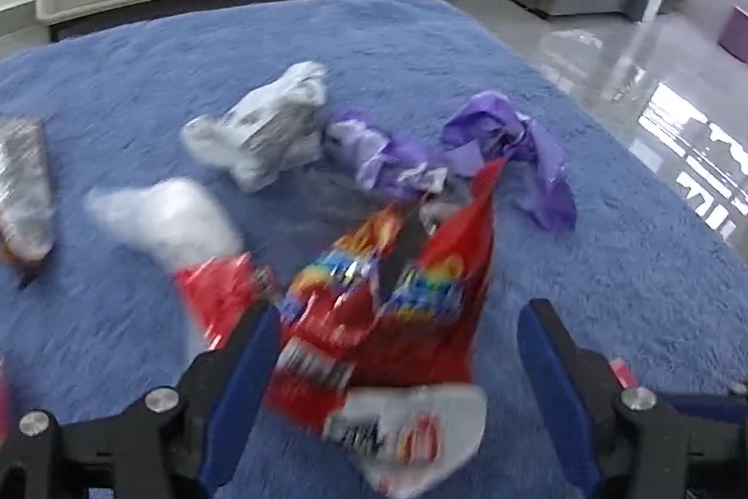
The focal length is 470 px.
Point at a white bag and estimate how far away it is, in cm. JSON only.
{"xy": [262, 126], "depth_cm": 18.8}
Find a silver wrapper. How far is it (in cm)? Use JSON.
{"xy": [6, 189], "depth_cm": 15.1}
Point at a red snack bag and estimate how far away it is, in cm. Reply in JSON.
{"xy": [392, 310], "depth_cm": 13.9}
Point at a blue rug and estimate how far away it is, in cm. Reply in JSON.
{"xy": [598, 234], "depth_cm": 24.0}
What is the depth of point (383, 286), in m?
0.14
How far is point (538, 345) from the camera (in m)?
0.09
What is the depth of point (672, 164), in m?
1.30
